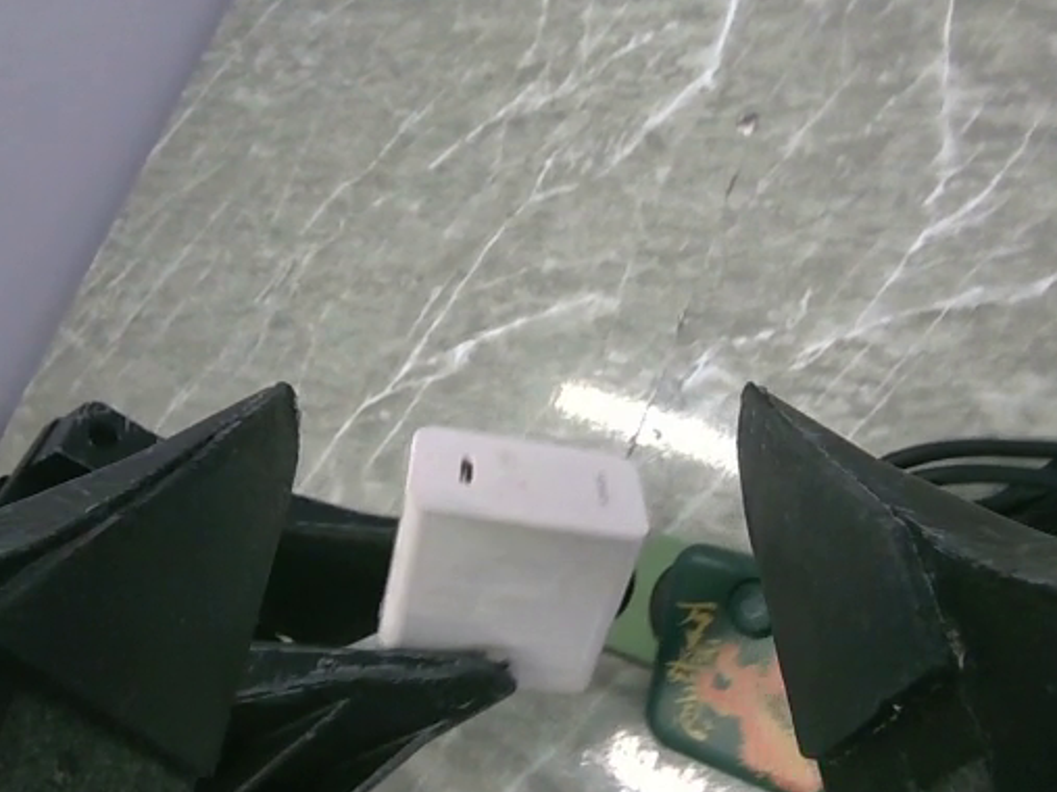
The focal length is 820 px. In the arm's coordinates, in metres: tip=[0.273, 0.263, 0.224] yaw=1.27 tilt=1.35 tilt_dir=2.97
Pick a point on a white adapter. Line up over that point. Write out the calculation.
White adapter: pixel (518, 538)
Going straight down, the gripper lands at: (635, 472)
Error right in the picture ≈ -0.019 m
Error up in the picture ≈ -0.016 m
Picture right, in the arm's axes = (cos(yaw), sin(yaw)) = (cos(1.27), sin(1.27)) = (0.296, 0.955)
Picture up, in the arm's axes = (-sin(yaw), cos(yaw)) = (-0.955, 0.296)
Move = error right × picture right + error up × picture up = -0.019 × (0.296, 0.955) + (-0.016) × (-0.955, 0.296) = (0.010, -0.023) m
New position = tip + move = (0.273, 0.263) + (0.010, -0.023) = (0.283, 0.240) m
Length of the move = √(0.010² + (-0.023)²) = 0.025 m
Lined up before the move (within 0.02 m)? 0.025 ≥ 0.02, so no
